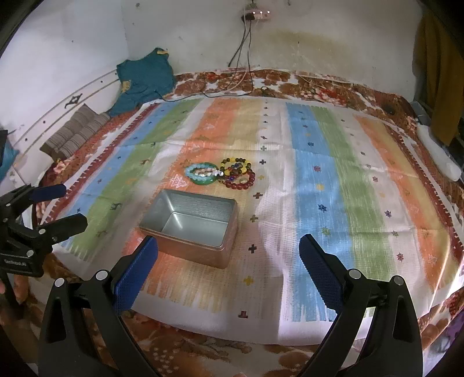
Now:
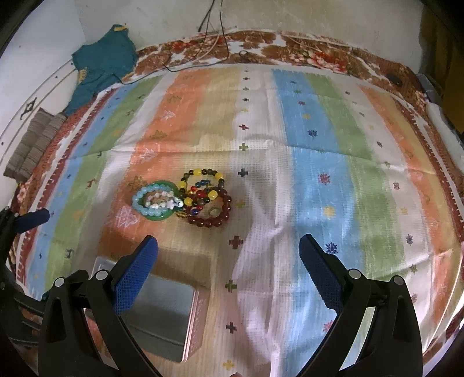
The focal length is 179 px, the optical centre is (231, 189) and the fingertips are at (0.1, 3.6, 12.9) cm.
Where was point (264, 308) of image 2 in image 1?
[277, 235]
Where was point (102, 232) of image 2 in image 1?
[157, 189]
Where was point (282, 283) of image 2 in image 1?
[288, 221]
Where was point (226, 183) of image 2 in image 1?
[252, 166]
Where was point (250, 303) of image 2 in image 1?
[267, 229]
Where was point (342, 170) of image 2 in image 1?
[330, 165]
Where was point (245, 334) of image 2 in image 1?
[263, 250]
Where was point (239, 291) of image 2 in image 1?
[259, 221]
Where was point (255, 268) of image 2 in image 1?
[270, 210]
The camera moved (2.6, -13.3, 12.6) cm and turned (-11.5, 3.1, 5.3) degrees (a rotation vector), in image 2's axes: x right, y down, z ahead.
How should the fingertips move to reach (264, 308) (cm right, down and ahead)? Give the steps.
In image 1: (277, 235)
Lens distortion: too large to triangulate
Estimated depth ≈ 17.7 cm
Right of the camera ≈ 4.0 cm
Down from the camera ≈ 14.3 cm
From the fingertips = (right, down, depth) - fingertips = (4.0, 14.3, 17.7) - (0.1, 3.6, 12.9) = (3.9, 10.7, 4.8) cm
Between the fingers? no
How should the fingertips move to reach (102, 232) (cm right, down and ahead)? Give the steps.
In image 1: (157, 189)
Lens distortion: too large to triangulate
Estimated depth ≈ 24.4 cm
Right of the camera ≈ -22.3 cm
Down from the camera ≈ 7.4 cm
From the fingertips = (right, down, depth) - fingertips = (-22.3, 7.4, 24.4) - (0.1, 3.6, 12.9) = (-22.4, 3.8, 11.5) cm
Between the fingers? no
